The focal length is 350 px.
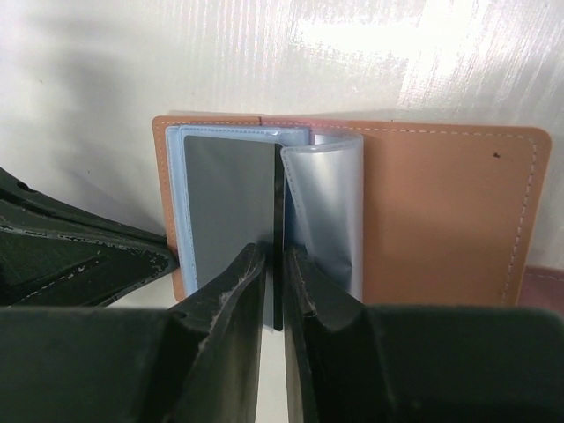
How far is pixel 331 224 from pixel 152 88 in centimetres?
11.3

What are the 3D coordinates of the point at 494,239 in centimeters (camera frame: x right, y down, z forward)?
(7.3, 1.0, 12.1)

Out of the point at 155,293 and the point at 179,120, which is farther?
the point at 155,293

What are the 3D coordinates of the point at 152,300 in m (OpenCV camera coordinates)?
(-0.085, 0.057, 0.223)

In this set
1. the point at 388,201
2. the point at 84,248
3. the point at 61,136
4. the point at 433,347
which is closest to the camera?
the point at 433,347

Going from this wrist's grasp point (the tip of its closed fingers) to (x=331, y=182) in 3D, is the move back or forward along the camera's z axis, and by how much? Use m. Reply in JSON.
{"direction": "back", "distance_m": 0.022}

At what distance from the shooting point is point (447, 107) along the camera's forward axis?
4.71 inches

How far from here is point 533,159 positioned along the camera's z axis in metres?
0.108

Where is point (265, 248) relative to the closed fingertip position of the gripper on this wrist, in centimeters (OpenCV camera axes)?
(-0.6, -0.2, 0.5)

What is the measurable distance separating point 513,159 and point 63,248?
18.7cm

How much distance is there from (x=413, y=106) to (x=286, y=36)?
56mm

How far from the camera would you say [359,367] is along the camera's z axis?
1.47 inches

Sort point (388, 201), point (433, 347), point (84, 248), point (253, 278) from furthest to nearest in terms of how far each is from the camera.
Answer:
1. point (84, 248)
2. point (388, 201)
3. point (253, 278)
4. point (433, 347)

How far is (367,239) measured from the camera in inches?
5.59

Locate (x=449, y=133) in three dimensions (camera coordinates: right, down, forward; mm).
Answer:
(56, -26, 116)

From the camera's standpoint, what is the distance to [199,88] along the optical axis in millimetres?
160

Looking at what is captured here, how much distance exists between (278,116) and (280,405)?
16.0 cm

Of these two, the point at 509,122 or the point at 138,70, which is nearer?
the point at 509,122

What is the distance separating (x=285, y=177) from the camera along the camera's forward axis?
0.140 metres

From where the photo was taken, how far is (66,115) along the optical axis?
204 mm

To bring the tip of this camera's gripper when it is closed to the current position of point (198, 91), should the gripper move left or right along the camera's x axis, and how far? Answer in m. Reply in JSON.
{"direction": "left", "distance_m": 0.037}

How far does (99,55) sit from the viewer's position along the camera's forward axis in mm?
180

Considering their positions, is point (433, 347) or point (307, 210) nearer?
point (433, 347)

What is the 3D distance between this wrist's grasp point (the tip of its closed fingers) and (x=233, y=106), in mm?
69

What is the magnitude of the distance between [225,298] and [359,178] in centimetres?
7.0

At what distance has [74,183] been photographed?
22.0 centimetres

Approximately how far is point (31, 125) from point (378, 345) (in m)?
0.266
